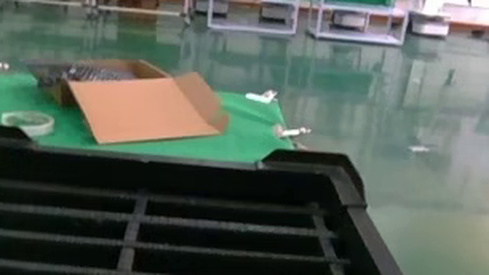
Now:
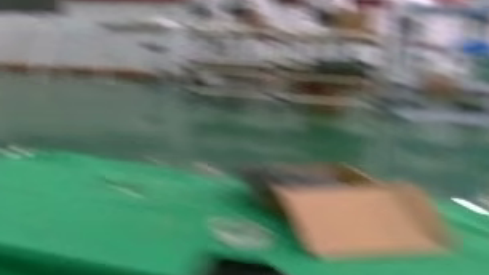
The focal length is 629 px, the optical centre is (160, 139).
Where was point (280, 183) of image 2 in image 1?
[69, 74]
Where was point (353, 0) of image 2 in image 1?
out of view
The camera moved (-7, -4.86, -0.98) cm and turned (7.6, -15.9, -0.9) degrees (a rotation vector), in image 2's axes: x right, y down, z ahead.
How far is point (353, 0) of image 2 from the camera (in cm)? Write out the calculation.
Same point in image 1: out of view, so can't triangulate
Depth ≈ 642.8 cm
